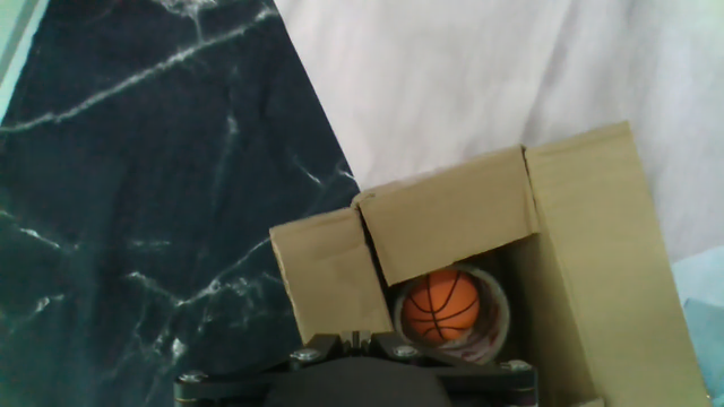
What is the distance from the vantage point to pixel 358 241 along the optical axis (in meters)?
0.297

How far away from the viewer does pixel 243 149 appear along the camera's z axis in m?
0.438

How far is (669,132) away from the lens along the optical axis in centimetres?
46.0

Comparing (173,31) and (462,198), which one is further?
(173,31)

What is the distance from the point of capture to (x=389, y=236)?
0.310m

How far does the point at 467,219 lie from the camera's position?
0.313 metres

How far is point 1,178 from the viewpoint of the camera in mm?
427

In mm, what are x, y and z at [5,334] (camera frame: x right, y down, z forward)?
(-300, 113, 426)

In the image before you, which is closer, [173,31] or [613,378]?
[613,378]

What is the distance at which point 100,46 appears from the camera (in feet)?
1.420

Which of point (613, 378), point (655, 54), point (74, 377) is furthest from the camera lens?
point (655, 54)

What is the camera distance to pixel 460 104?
45.0 cm

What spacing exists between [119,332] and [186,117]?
7.48 inches

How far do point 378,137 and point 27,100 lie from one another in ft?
0.970

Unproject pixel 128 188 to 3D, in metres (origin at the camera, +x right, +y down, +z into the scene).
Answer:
(-0.200, -0.009, 0.433)

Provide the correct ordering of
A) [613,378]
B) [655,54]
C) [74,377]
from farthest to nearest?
[655,54] > [74,377] > [613,378]

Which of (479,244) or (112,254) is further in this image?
(112,254)

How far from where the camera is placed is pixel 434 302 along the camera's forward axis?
15.20 inches

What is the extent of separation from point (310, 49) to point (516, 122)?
0.191 m

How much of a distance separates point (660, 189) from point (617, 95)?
0.092 m

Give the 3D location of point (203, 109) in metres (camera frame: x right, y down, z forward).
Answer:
(-0.139, -0.076, 0.437)

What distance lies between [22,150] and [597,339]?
1.503 ft

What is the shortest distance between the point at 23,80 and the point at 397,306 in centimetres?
36.1
